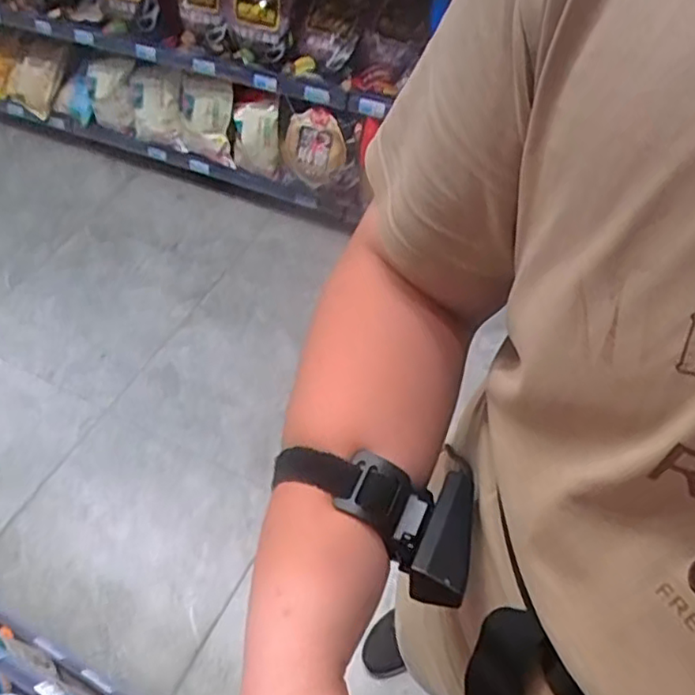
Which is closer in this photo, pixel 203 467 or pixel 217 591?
pixel 217 591

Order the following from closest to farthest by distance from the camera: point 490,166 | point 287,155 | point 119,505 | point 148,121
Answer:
point 490,166 < point 119,505 < point 287,155 < point 148,121

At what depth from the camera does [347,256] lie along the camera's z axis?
1.321ft

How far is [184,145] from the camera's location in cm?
212.0

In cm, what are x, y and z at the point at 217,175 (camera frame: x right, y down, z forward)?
(-45.9, -60.7, 219.8)

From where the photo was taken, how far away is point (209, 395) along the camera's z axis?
1.756m

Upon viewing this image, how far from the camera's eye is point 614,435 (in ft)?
0.797

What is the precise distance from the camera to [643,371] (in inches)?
8.71

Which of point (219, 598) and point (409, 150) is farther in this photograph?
point (219, 598)

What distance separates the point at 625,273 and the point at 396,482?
6.62 inches

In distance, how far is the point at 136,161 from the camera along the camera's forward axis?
240.3 centimetres

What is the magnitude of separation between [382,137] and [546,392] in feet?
0.623

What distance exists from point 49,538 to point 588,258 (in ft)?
5.368

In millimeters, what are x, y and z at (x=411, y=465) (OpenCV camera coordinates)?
(36, 67, 351)

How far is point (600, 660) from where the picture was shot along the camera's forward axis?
0.852 feet

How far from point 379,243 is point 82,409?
1.582 metres

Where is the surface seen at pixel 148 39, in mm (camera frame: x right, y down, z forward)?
(-562, -867, 1754)

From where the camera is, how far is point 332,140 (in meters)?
1.784

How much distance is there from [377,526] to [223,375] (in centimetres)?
150.2

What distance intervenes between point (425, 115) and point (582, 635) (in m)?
0.256

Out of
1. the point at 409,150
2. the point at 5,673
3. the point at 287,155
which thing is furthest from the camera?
the point at 287,155

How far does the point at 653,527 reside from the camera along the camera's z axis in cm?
24.2

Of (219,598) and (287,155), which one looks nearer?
(219,598)
